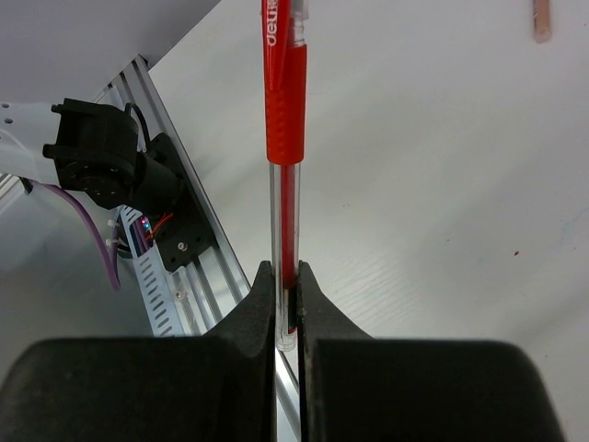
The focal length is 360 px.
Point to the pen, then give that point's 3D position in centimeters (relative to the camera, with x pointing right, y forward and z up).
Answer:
[285, 110], at (-0.2, 8.5, 2.6)

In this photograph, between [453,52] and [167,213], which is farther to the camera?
[167,213]

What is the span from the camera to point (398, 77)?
36.3 cm

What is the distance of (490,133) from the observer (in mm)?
304

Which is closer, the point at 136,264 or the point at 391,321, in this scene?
the point at 391,321

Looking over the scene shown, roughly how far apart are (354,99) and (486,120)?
130mm

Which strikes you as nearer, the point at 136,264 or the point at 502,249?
the point at 502,249

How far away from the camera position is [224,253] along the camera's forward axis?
1.289ft

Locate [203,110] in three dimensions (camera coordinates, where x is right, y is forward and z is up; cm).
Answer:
(-12.0, 48.5, 15.0)

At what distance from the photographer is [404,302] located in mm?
293

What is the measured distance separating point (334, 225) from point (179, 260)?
184 millimetres

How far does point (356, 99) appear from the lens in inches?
14.89

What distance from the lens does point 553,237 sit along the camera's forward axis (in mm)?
260

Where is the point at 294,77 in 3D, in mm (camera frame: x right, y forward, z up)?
(0, 81, 32)

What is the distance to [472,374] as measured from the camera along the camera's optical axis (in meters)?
0.033

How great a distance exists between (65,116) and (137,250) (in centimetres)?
18.9

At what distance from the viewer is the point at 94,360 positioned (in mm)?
34

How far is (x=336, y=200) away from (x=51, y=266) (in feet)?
1.466
